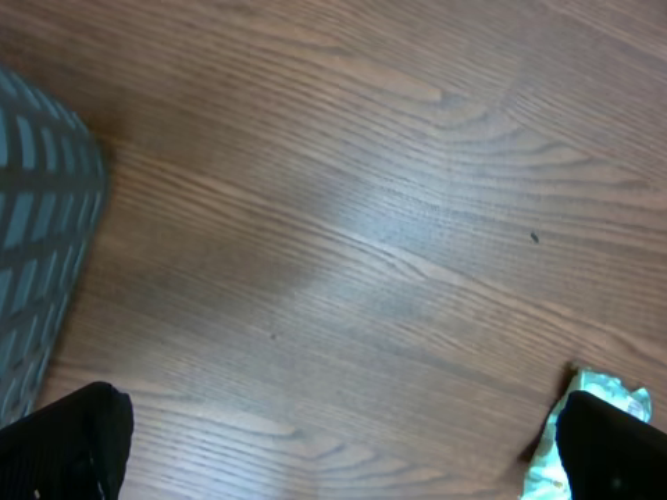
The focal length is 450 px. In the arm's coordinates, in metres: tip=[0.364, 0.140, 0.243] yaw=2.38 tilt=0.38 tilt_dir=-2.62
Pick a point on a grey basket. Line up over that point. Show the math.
Grey basket: at (0, 179)
Where the gripper would land: (303, 264)
Gap right in the image: about -0.115 m
Gap up in the image: about 0.052 m
Image right, in the arm's axes = (cos(yaw), sin(yaw)) = (cos(2.38), sin(2.38)) = (-0.724, 0.690)
Image up, in the arm's axes = (-sin(yaw), cos(yaw)) = (-0.690, -0.724)
Move = gap right * image right + gap up * image up = -0.115 * (-0.724, 0.690) + 0.052 * (-0.690, -0.724) = (0.047, -0.117) m
New position = tip + move = (0.364, 0.140) + (0.047, -0.117) = (0.411, 0.023) m
Distance to move = sqrt(0.047^2 + (-0.117)^2) = 0.126 m
Lined up to begin with (within 0.02 m)? 0.126 >= 0.02, so no
